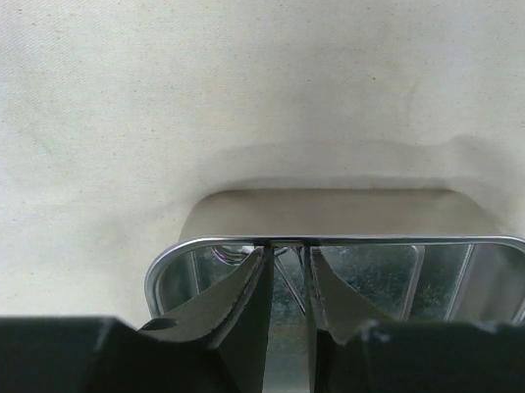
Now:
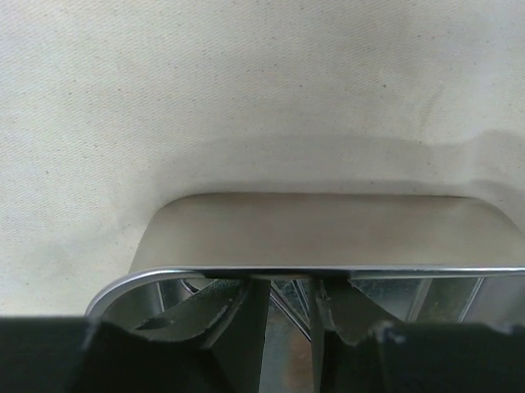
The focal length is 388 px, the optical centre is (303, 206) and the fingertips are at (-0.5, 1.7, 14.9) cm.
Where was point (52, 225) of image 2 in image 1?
[114, 197]
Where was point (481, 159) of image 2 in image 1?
[459, 141]
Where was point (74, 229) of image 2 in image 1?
[131, 201]
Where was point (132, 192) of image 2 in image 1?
[179, 169]
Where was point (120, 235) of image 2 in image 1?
[166, 209]
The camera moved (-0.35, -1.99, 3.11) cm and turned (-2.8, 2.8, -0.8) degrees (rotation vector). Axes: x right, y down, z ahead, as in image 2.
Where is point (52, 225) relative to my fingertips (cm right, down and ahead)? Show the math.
Same point in image 1: (114, 197)
Lens distortion: small
With the camera's turn undone = (114, 197) rotated by (2.8, -2.8, 0.8) degrees = (90, 175)
Parallax in y = 175 - 225 = -50 px
Pixels from centre = 175 - 206 = -31 px
Depth = (focal length · move down - pixels from centre · move ahead) / parallax = (388 · (-1.99) - (-31) · 3.11) / (-50) = (-772.12 - (-96.41)) / (-50) = -675.71 / (-50) = 13.5 cm
Right of the camera ≈ -8.9 cm
Down from the camera ≈ 0.7 cm
From the fingertips = (right, down, depth) - fingertips = (-8.9, 0.7, 13.5) - (-0.5, 1.7, 14.9) = (-8.4, -1.0, -1.4) cm
Between the fingers? no
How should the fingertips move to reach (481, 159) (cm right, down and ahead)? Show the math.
Same point in image 1: (459, 141)
Lens distortion: small
With the camera's turn undone = (459, 141) rotated by (2.8, -2.8, 0.8) degrees = (440, 125)
Parallax in x = 440 - 481 = -41 px
Pixels from centre = 440 - 303 = 137 px
Depth = (focal length · move right - pixels from centre · move ahead) / parallax = (388 · (-0.35) - 137 · 3.11) / (-41) = (-135.8 - 426.07) / (-41) = -561.87 / (-41) = 13.7 cm
Right of the camera = (x - centre x) · depth / focal length = (481 - 303) · 13.7 / 388 = 6.3 cm
Down from the camera = (y - centre y) · depth / focal length = (159 - 206) · 13.7 / 388 = -1.7 cm
From the fingertips = (right, down, depth) - fingertips = (6.3, -1.7, 13.7) - (-0.5, 1.7, 14.9) = (6.8, -3.4, -1.2) cm
Between the fingers? no
